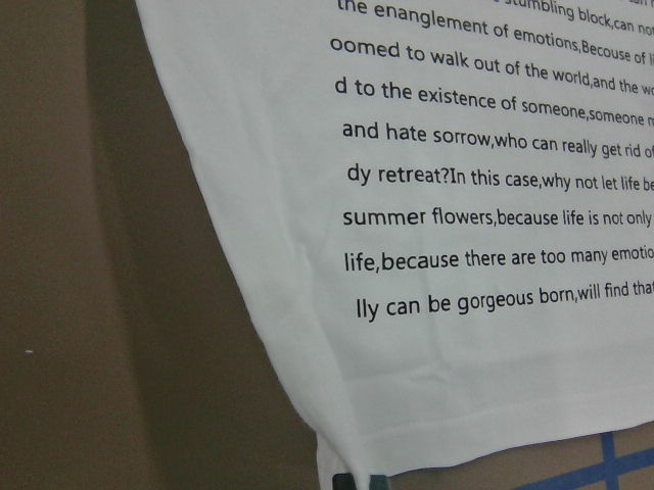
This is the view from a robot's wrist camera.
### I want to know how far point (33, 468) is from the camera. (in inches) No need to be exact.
7 inches.

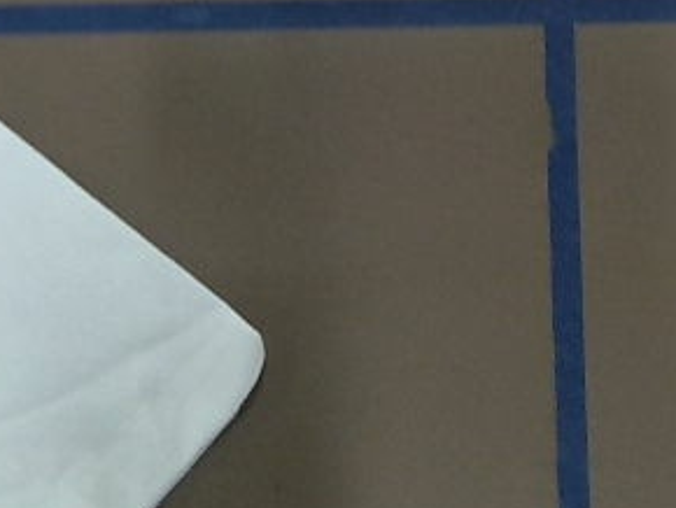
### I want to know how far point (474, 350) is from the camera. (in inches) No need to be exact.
13 inches.

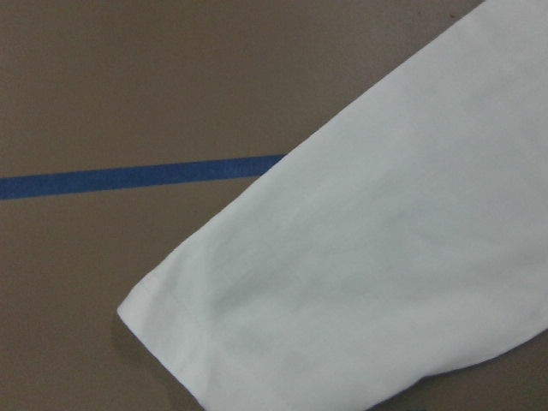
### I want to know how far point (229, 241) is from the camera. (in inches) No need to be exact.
7 inches.

